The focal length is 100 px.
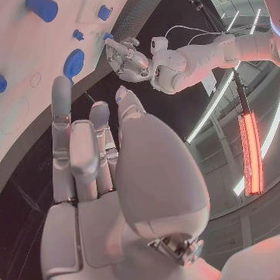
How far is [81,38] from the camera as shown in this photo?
140 mm

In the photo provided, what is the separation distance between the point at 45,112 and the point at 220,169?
3.387 meters

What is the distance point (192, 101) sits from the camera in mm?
1096

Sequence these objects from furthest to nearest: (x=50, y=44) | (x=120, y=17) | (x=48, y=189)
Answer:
(x=48, y=189) > (x=120, y=17) > (x=50, y=44)

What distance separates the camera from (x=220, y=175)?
2371 mm

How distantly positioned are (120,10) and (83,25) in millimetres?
143

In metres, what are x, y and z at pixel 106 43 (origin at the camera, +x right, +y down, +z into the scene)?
(-0.098, -0.229, 0.246)

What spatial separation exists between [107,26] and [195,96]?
1142mm

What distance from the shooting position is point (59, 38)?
10.6 cm

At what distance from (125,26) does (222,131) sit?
299.1 centimetres

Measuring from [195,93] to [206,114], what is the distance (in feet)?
5.191

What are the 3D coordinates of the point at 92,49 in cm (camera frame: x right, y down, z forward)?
(-13.6, -20.7, 23.5)

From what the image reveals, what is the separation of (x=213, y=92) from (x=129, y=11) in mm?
1273

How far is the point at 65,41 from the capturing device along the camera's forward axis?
0.123 m

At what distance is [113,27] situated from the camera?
245 millimetres

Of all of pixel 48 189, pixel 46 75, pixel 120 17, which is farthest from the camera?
pixel 48 189

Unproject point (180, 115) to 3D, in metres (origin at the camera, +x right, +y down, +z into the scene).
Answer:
(0.478, -0.221, 1.163)

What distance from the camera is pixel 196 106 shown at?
112.9cm

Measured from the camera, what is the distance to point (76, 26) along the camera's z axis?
0.121 metres

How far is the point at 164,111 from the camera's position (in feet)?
3.691

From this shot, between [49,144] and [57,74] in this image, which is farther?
[49,144]

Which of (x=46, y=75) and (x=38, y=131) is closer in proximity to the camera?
(x=46, y=75)
